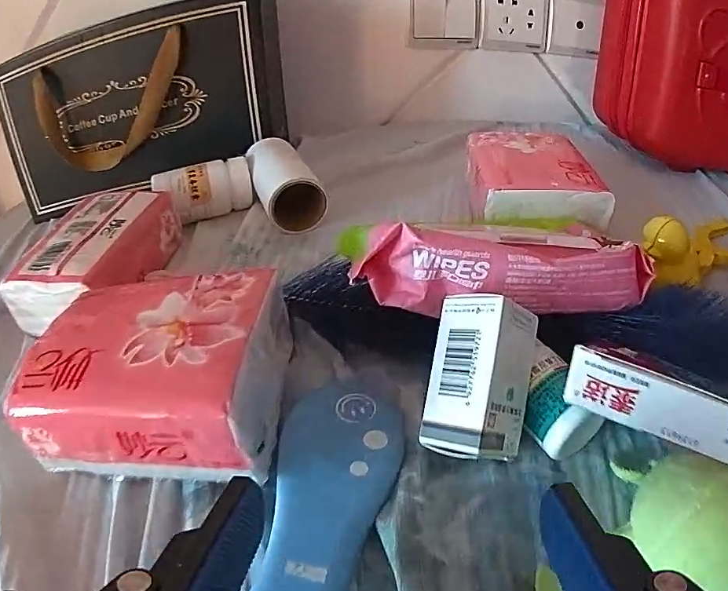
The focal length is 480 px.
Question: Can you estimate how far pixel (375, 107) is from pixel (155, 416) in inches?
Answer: around 19 inches

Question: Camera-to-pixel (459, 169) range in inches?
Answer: around 17 inches

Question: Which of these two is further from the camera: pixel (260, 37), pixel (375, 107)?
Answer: pixel (375, 107)

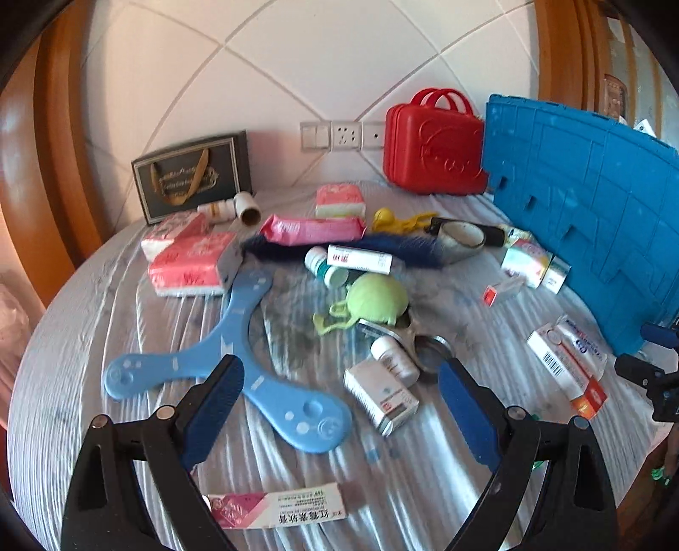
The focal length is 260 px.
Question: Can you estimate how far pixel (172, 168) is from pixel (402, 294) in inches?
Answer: around 22 inches

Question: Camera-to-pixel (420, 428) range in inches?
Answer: around 8 inches

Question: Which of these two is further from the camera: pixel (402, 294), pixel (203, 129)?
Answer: pixel (203, 129)

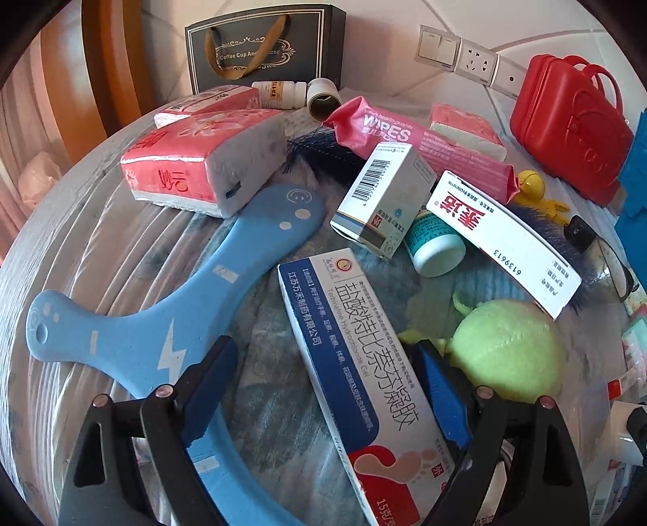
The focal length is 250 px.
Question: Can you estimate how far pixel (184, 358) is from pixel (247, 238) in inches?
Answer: around 3 inches

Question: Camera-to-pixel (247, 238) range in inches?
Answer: around 6 inches

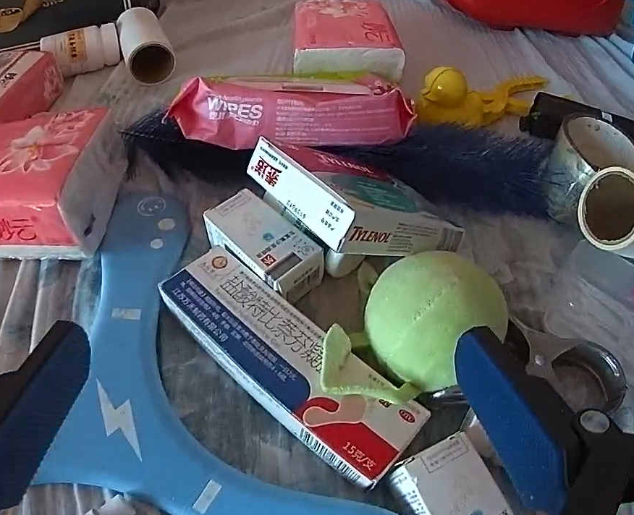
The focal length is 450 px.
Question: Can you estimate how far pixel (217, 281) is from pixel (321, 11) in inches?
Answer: around 11 inches

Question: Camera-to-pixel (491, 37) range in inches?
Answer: around 18 inches

